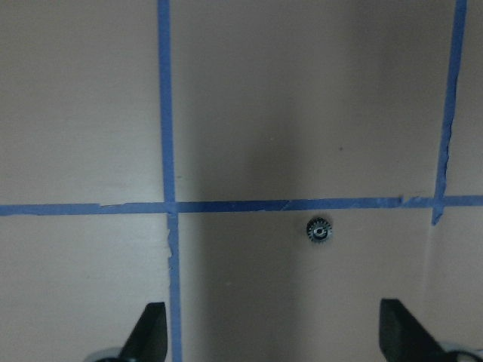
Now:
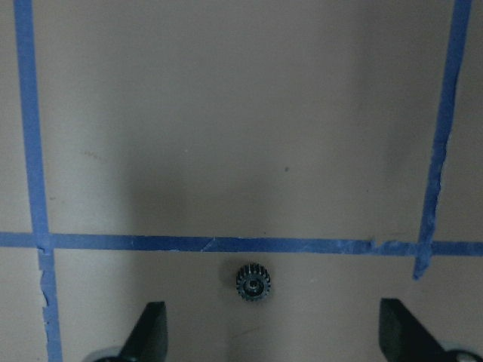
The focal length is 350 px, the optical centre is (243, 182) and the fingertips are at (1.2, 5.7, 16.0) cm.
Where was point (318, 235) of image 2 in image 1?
[363, 195]
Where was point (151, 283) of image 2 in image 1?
[245, 235]
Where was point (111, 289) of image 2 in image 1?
[217, 241]
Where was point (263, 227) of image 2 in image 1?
[325, 191]
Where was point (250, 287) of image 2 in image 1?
[317, 233]
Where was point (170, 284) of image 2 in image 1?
[260, 235]
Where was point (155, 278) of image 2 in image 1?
[249, 231]
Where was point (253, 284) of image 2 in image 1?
[320, 231]
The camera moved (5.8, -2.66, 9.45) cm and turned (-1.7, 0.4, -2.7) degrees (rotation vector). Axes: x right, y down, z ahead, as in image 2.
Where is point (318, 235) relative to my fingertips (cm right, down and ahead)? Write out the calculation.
In image 1: (363, 195)
Lens distortion: small
Corrected for the turn = (363, 195) rotated by (1.7, -0.4, 2.7) degrees = (360, 190)
Disparity in y = 190 − 235 = -45 px
Pixels from centre = 190 − 182 = 8 px
Depth = (focal length × move down − pixels from centre × move ahead) ÷ disparity = (350 × (-2.66) − 8 × 9.45) ÷ (-45) = (-931 − 75.6) ÷ (-45) = -1006.6 ÷ (-45) = 22.4 cm
Right of the camera = (x − centre x) × depth ÷ focal length = (318 − 243) × 22.4 ÷ 350 = 4.8 cm
Down from the camera = (y − centre y) × depth ÷ focal length = (235 − 182) × 22.4 ÷ 350 = 3.4 cm
Offset = (right, down, depth) − fingertips = (4.8, 3.4, 22.4) − (1.2, 5.7, 16.0) = (3.6, -2.3, 6.4) cm
Between the fingers? no
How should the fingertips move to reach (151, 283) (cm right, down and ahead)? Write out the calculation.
In image 1: (245, 235)
Lens distortion: small
Corrected for the turn = (245, 235) rotated by (1.7, -0.4, 2.7) degrees = (240, 224)
Disparity in x = 240 − 151 = 89 px
Pixels from centre = 240 − 243 = -3 px
Depth = (focal length × move right − pixels from centre × move ahead) ÷ disparity = (350 × 5.8 − (-3) × 9.45) ÷ 89 = (2030 − (-28.35)) ÷ 89 = 2058.35 ÷ 89 = 23.1 cm
Right of the camera = (x − centre x) × depth ÷ focal length = (151 − 243) × 23.1 ÷ 350 = -6.1 cm
Down from the camera = (y − centre y) × depth ÷ focal length = (283 − 182) × 23.1 ÷ 350 = 6.7 cm
Offset = (right, down, depth) − fingertips = (-6.1, 6.7, 23.1) − (1.2, 5.7, 16.0) = (-7.3, 1.0, 7.1) cm
Between the fingers? no
